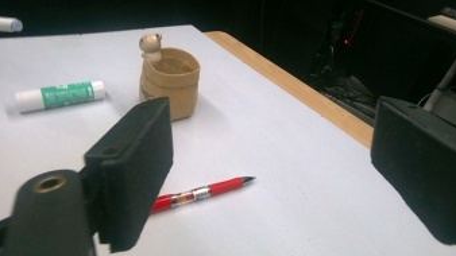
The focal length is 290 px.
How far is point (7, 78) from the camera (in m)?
0.398
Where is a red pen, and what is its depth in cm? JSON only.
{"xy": [167, 201], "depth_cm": 28.2}
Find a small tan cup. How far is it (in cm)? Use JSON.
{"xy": [169, 78], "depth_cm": 35.3}
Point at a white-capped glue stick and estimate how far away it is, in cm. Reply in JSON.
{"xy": [58, 96], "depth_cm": 36.4}
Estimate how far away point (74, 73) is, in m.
0.443
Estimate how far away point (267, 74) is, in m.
0.623
